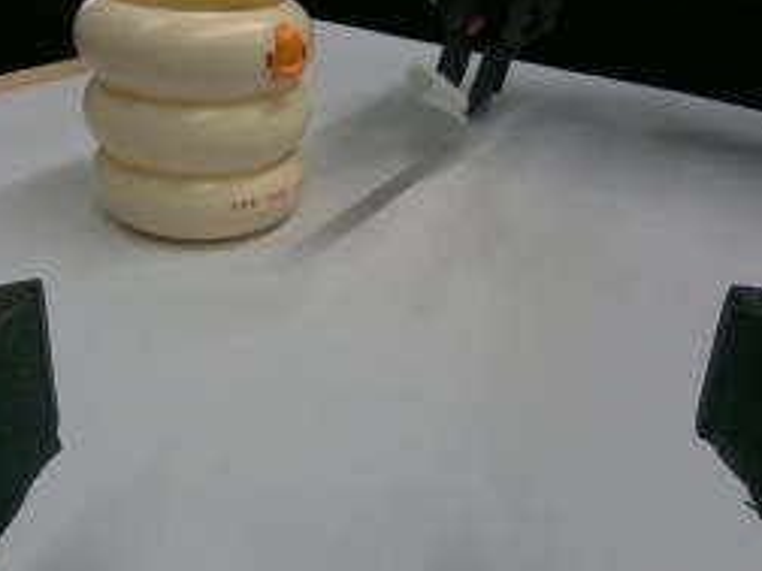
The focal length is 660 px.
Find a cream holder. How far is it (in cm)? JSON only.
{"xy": [195, 107], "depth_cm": 26.7}
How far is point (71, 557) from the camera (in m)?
0.168
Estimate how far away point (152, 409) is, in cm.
21.4
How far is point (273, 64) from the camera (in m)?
0.264
